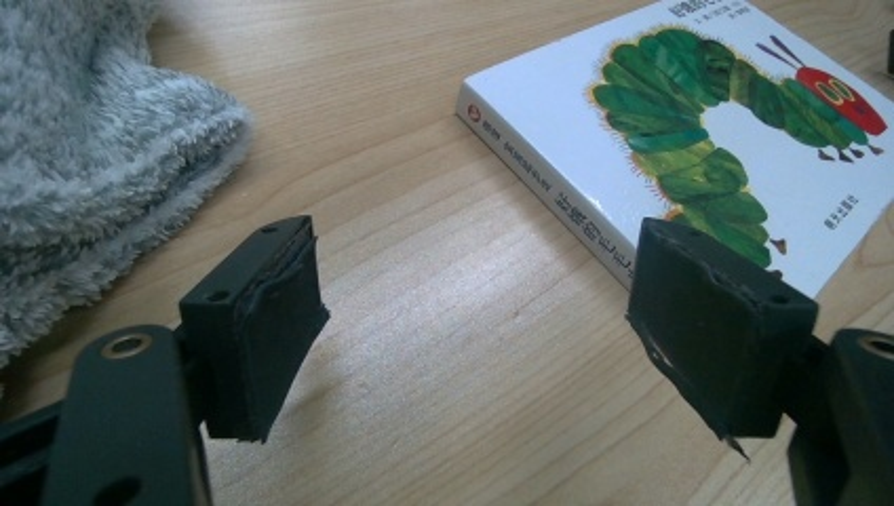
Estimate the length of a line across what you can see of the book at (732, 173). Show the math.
Physical span ≈ 12.6 cm
Opposite edges: (566, 39), (840, 260)
Span in the image = sqrt((840 - 566)^2 + (260 - 39)^2) = 352 px
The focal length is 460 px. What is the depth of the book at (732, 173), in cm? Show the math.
Depth = focal length * physical span / span in the image = 460 * 12.6 / 352 = 16.5 cm
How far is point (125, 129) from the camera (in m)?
0.12
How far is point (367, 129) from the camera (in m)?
0.17
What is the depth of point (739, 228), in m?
0.15
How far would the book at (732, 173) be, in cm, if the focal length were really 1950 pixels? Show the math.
Depth = focal length * physical span / span in the image = 1950 * 12.6 / 352 = 69.8 cm
